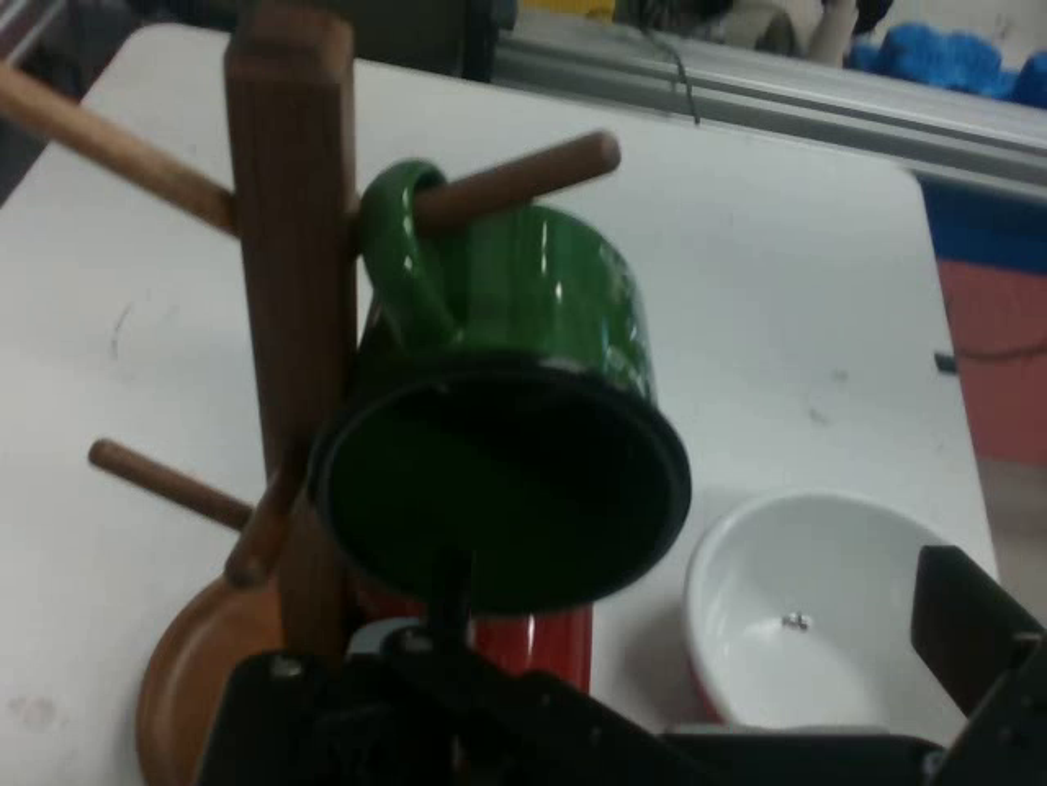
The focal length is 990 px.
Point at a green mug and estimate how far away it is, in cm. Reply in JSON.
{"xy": [503, 438], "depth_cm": 26.2}
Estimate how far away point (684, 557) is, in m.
0.506
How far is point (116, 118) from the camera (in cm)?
67.9
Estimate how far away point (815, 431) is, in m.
0.581
